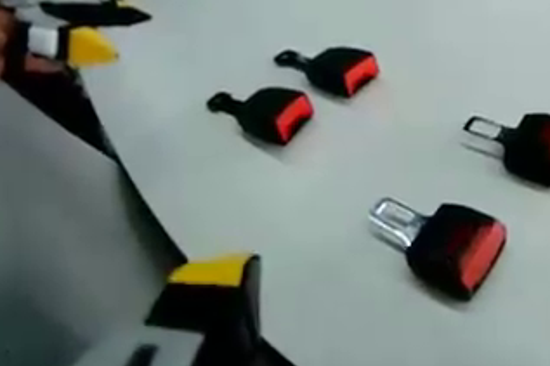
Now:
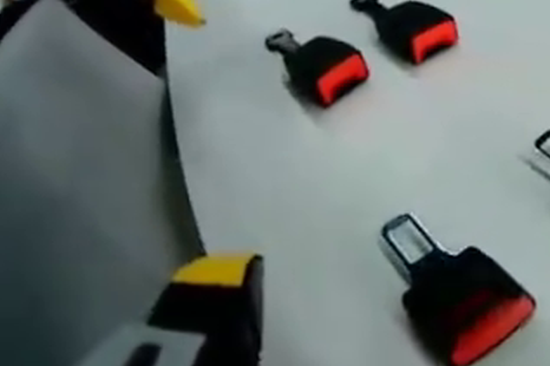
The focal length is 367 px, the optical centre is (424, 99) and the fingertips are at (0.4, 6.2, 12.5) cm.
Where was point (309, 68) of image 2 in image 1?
[262, 114]
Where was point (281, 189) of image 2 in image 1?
[266, 214]
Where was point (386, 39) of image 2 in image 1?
[316, 82]
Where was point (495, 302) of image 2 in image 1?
[480, 232]
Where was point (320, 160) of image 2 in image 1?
[290, 185]
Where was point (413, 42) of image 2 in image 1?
[345, 77]
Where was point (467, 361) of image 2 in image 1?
[474, 284]
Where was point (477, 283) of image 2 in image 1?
[458, 221]
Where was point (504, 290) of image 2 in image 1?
[482, 222]
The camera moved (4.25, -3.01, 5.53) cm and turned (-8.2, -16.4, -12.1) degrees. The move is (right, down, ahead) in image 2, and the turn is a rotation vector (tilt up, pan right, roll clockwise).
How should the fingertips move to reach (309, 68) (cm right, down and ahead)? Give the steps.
In image 1: (262, 114)
Lens distortion: too large to triangulate
Estimated depth: about 27.6 cm
Right of the camera: about -8.9 cm
Down from the camera: about -2.4 cm
From the fingertips = (right, down, depth) - fingertips = (-8.9, -2.4, 27.6) - (0.4, 6.2, 12.5) = (-9.3, -8.6, 15.1) cm
Between the fingers? no
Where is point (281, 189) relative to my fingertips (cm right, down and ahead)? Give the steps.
In image 1: (266, 214)
Lens distortion: too large to triangulate
Estimated depth: about 23.3 cm
Right of the camera: about -9.8 cm
Down from the camera: about 6.2 cm
From the fingertips = (right, down, depth) - fingertips = (-9.8, 6.2, 23.3) - (0.4, 6.2, 12.5) = (-10.2, 0.0, 10.8) cm
Between the fingers? no
